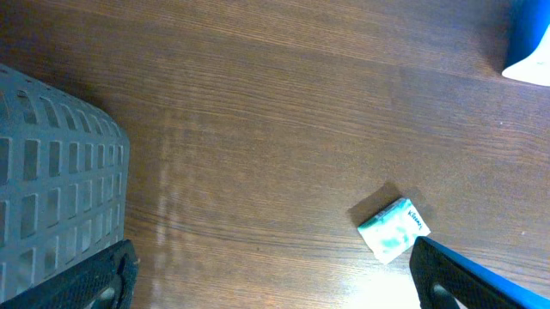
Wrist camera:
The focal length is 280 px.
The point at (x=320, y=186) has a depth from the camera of 14.9 in.
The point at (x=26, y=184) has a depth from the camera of 6.8 in.
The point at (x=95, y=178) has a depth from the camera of 10.6 in.
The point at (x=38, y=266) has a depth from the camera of 7.4 in.
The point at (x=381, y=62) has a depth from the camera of 15.0 in.
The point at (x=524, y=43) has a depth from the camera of 14.4 in.
